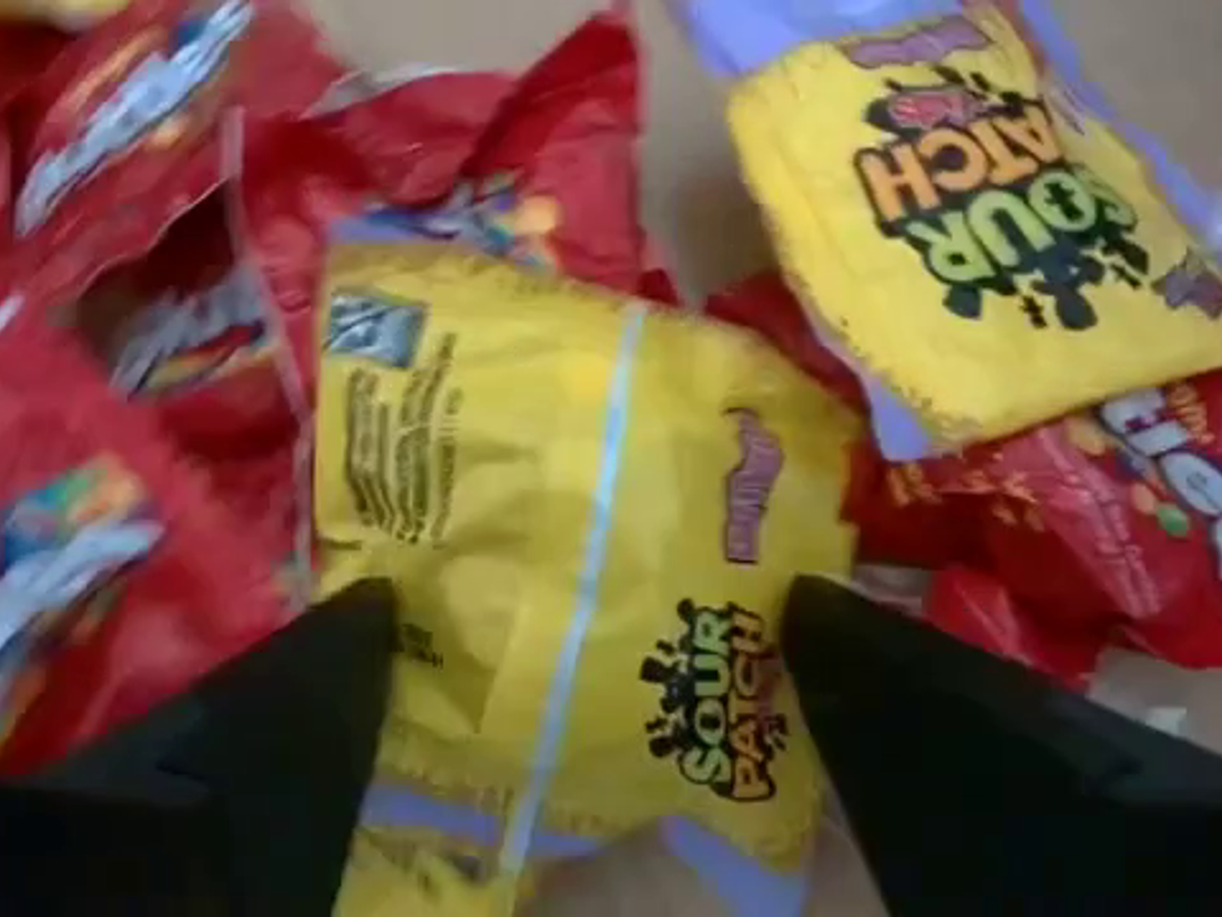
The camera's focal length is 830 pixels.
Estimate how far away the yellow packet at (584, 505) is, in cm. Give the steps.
Physical size ≈ 6.7 cm
Edges: (575, 853), (591, 286)
Size in pixels = sqrt((591 - 575)^2 + (853 - 286)^2) = 567 px
Depth = focal length * physical size / size in pixels = 830 * 6.7 / 567 = 9.8 cm
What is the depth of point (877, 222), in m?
0.10
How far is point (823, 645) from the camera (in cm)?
9.5
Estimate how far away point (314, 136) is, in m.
0.11
